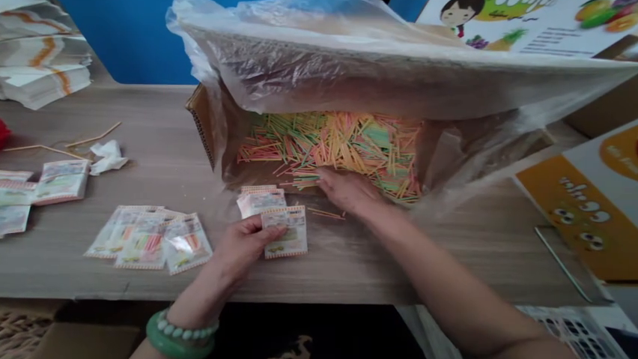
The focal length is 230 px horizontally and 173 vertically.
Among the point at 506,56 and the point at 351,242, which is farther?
the point at 351,242

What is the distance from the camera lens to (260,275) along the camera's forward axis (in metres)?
0.359

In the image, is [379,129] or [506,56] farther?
[379,129]

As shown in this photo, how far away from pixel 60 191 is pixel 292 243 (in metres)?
0.399

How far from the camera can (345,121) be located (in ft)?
1.554

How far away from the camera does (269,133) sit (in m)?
0.477

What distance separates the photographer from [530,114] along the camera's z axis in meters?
0.282

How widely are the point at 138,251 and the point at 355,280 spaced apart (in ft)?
1.060

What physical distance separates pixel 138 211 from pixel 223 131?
0.248 m

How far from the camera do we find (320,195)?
44.3cm

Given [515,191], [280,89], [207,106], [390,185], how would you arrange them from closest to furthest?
1. [280,89]
2. [207,106]
3. [390,185]
4. [515,191]

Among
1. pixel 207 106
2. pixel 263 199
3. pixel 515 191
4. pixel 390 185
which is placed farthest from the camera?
pixel 515 191

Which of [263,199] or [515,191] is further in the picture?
[515,191]

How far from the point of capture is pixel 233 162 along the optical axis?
1.456 feet

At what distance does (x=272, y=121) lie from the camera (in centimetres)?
47.9

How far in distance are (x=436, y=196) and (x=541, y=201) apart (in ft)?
0.977

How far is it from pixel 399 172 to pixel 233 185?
32.4cm

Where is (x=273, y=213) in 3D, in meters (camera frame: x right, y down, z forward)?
(-0.064, 0.060, 0.326)

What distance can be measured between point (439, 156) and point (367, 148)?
133mm

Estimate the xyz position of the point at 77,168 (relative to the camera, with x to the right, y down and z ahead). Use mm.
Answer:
(-430, -24, 367)

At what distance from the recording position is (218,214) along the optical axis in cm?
39.7

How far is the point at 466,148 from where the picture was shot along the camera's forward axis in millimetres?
356

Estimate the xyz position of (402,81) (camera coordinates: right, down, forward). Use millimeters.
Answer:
(66, -104, 185)
